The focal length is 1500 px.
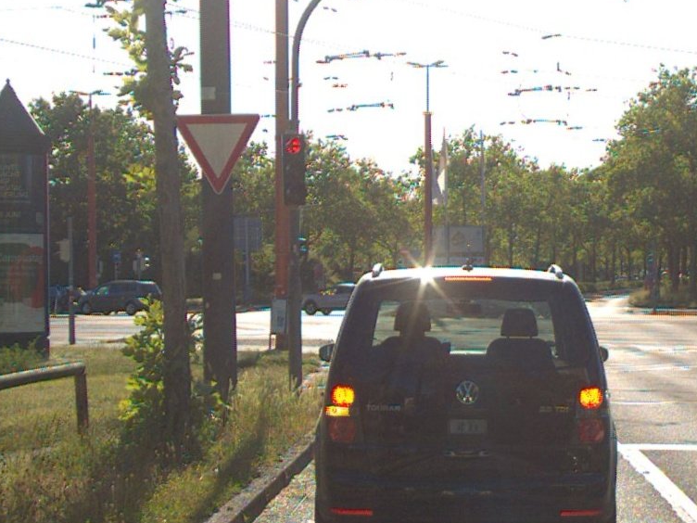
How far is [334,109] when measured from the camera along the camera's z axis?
3359cm

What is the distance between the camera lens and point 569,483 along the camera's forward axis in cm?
792

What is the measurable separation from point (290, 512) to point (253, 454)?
1.87 m

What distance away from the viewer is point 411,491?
7.92m

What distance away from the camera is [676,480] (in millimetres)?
11810

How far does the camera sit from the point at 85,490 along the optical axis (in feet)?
29.5

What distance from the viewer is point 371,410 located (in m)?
8.05

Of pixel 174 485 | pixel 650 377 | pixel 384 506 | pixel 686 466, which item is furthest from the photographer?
pixel 650 377

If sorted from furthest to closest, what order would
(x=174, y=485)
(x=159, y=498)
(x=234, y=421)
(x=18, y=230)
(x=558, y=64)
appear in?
(x=558, y=64) > (x=18, y=230) > (x=234, y=421) > (x=174, y=485) > (x=159, y=498)

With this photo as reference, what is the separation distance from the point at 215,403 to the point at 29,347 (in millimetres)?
18565

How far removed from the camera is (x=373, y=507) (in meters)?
7.94

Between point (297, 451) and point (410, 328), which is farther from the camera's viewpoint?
point (297, 451)

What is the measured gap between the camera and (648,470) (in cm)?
1266

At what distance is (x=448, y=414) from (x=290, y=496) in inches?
137

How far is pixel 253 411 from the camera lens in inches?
553

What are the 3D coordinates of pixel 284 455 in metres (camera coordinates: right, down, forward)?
(-0.52, 1.52, 12.38)

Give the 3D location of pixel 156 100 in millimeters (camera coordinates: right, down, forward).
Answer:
(-1572, -1261, 12541)

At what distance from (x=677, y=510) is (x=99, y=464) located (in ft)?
13.3

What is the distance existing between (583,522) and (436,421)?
3.09ft

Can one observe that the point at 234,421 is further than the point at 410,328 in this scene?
Yes

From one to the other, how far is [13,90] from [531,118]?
1254cm

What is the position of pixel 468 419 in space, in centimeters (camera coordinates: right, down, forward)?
(64, 80, 797)
